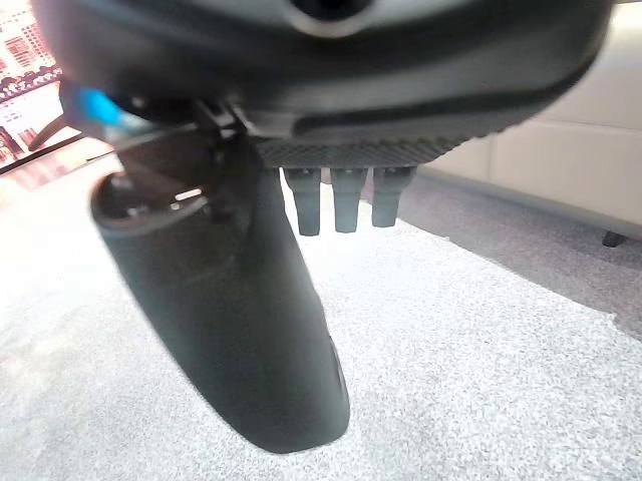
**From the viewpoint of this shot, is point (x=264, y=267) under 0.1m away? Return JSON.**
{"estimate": true}

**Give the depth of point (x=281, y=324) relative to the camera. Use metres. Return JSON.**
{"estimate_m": 0.069}

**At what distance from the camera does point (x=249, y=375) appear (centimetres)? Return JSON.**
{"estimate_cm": 7.0}

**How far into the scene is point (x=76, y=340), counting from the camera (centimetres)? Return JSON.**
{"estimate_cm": 76.2}

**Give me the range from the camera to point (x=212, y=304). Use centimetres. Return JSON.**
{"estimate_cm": 6.1}

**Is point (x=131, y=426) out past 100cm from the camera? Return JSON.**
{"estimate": false}

